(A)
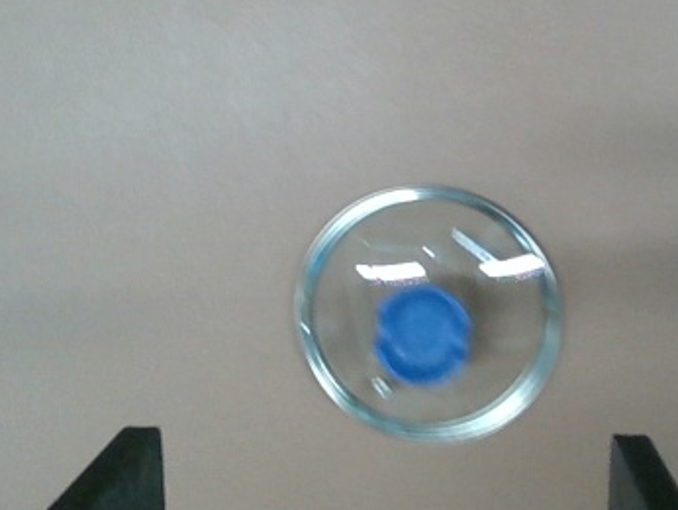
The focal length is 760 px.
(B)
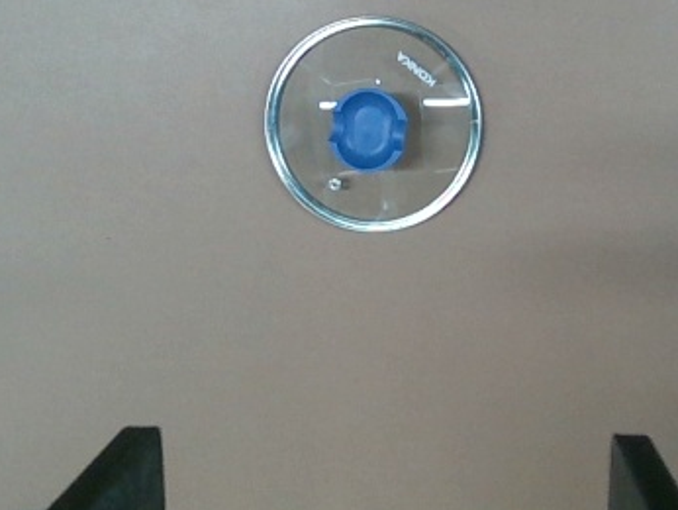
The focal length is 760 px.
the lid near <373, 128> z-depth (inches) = 21.7
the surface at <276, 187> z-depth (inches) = 24.9
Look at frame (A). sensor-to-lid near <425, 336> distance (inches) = 17.9
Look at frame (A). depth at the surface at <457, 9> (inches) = 18.5
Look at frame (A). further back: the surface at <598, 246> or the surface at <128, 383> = surface at <128, 383>
